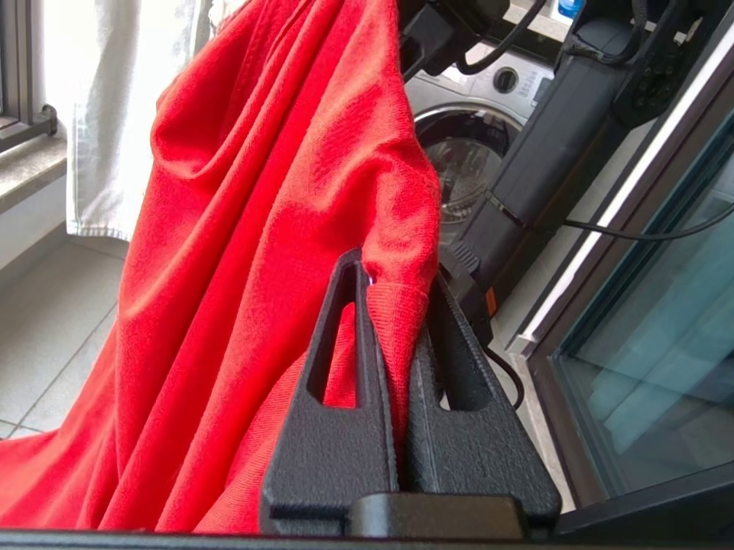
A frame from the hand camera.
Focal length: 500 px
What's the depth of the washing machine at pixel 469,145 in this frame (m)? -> 1.30
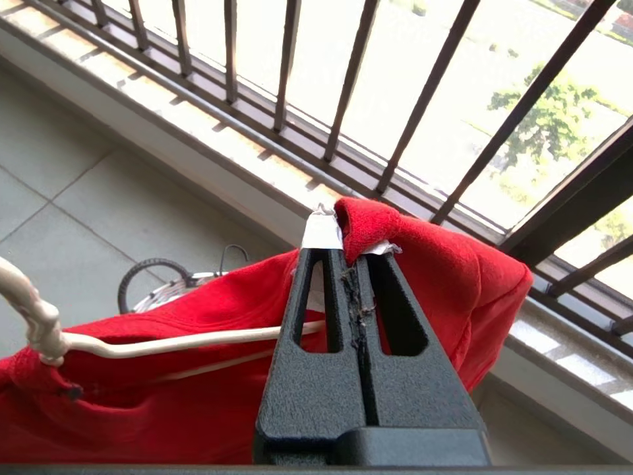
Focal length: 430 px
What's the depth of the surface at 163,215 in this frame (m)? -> 1.08
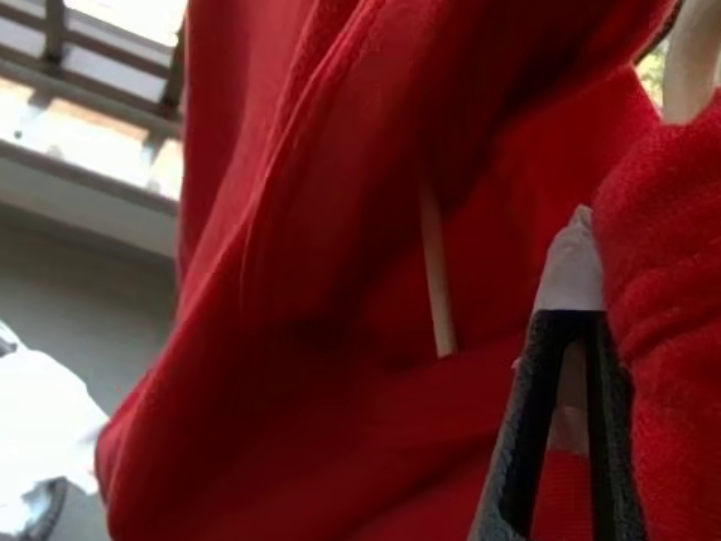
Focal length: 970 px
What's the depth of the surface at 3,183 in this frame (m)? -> 1.18
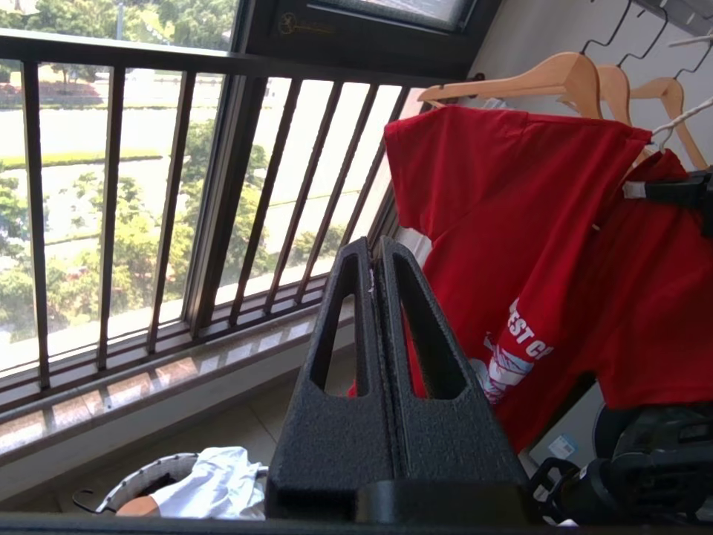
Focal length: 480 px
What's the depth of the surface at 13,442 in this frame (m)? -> 0.95
